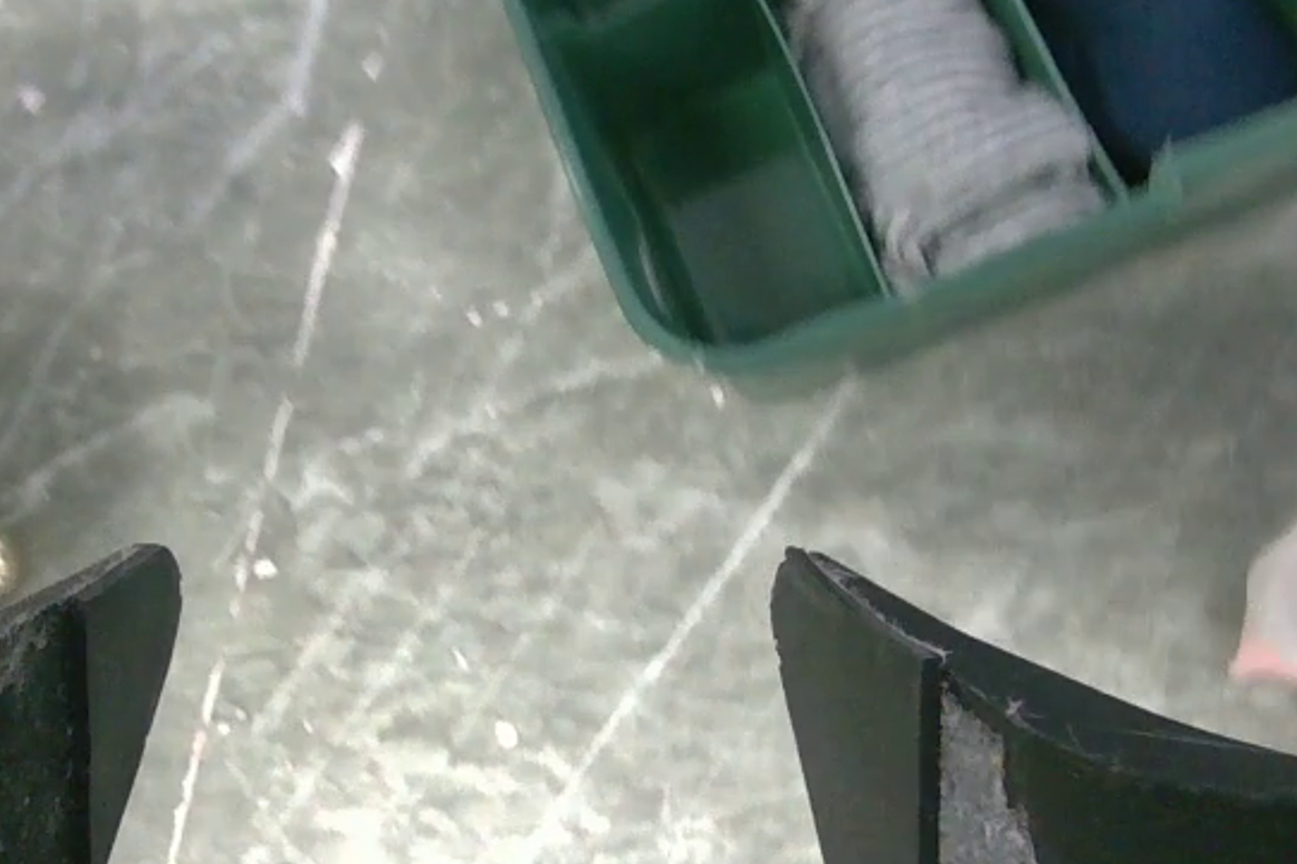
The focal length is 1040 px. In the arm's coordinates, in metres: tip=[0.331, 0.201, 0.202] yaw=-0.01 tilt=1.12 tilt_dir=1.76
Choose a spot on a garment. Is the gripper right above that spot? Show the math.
Garment: pixel (1176, 51)
Going straight down, the gripper lands at: (735, 624)
Offset right in the picture ≈ 0.129 m
Offset up in the picture ≈ 0.140 m
Picture right, in the arm's axes = (cos(yaw), sin(yaw)) = (cos(-0.01), sin(-0.01)) = (1.000, -0.010)
Picture up, in the arm's axes = (-sin(yaw), cos(yaw)) = (0.010, 1.000)
Move = offset right × picture right + offset up × picture up = 0.129 × (1.000, -0.010) + 0.140 × (0.010, 1.000) = (0.130, 0.139) m
New position = tip + move = (0.331, 0.201) + (0.130, 0.139) = (0.461, 0.340) m
Length of the move = √(0.130² + 0.139²) = 0.190 m
Lined up (within 0.02 m)? 0.190 ≥ 0.02, so no
